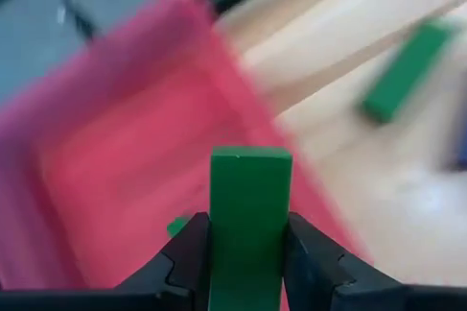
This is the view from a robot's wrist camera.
> From where this photo was taken, how far away is the green block seen at column 414, row 62 (cm)?
about 20 cm
> Would the green block seen at column 414, row 62 go between two walls 3.9 cm apart? Write 1 for yes and 0 for no.
1
> What is the maximum extent of the green block seen at column 414, row 62 (cm)?
about 7 cm
